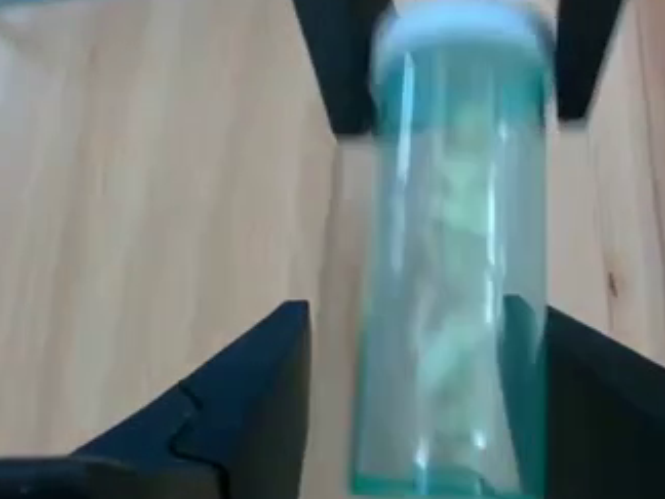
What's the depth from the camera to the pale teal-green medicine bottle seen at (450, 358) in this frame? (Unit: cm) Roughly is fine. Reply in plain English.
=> That's 8 cm.
